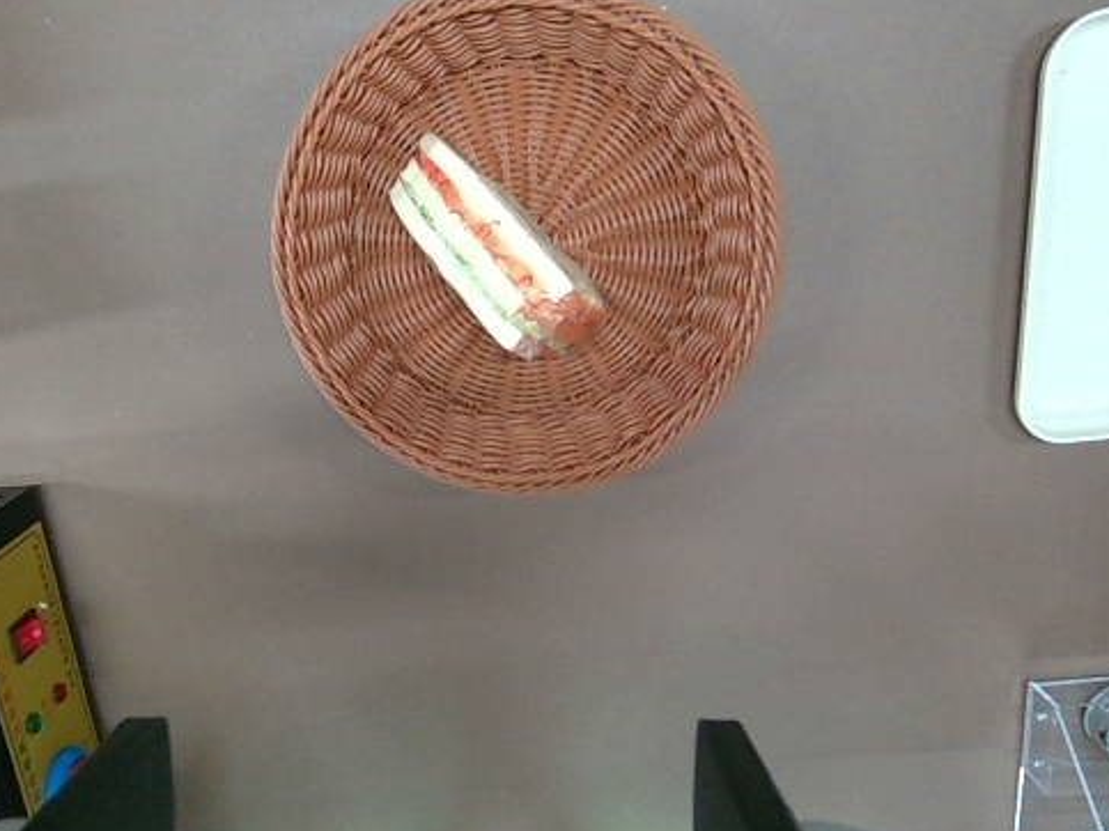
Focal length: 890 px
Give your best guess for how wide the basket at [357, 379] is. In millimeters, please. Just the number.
293

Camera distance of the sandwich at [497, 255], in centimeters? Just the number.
46.6

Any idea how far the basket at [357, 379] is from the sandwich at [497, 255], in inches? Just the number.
5.3

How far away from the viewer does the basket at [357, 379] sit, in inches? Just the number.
21.7

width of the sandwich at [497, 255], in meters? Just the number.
0.052

